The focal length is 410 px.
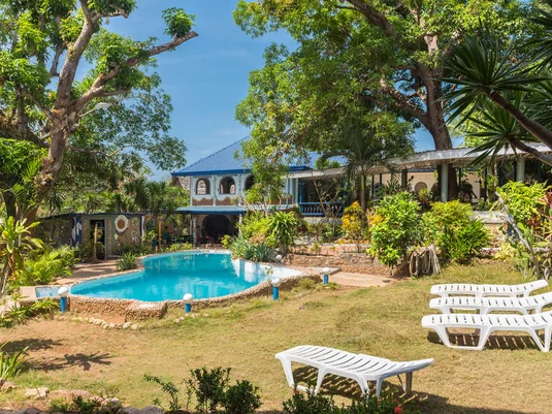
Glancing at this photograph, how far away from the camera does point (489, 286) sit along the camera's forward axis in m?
9.25

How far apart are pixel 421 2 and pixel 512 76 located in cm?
1795

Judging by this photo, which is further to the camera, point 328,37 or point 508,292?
point 328,37

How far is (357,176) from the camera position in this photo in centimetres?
2000

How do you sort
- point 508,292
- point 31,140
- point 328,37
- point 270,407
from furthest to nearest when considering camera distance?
point 328,37, point 31,140, point 508,292, point 270,407

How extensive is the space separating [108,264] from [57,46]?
401 inches

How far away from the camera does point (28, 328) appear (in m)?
9.24

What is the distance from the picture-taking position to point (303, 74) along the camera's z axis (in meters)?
18.0

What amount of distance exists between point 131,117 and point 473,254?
19334 mm

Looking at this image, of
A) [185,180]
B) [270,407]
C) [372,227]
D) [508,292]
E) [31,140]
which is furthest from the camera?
[185,180]

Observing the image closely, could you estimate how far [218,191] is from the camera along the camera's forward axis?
1179 inches

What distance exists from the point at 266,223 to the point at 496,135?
15.0m

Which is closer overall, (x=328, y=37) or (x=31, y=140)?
(x=31, y=140)

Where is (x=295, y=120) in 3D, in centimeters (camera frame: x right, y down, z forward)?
(88, -391, 1855)

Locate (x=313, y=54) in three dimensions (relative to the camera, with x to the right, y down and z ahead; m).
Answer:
(1.67, -6.90, 18.59)

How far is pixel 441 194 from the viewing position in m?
20.1

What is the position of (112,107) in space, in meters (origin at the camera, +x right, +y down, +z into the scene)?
(-9.30, -5.65, 23.11)

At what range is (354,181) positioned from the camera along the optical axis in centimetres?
2020

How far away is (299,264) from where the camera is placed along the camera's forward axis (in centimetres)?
1707

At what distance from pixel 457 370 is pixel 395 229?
7.70m

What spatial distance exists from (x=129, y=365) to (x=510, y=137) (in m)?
6.31

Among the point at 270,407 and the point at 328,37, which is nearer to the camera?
the point at 270,407

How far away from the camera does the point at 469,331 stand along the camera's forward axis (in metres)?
7.76
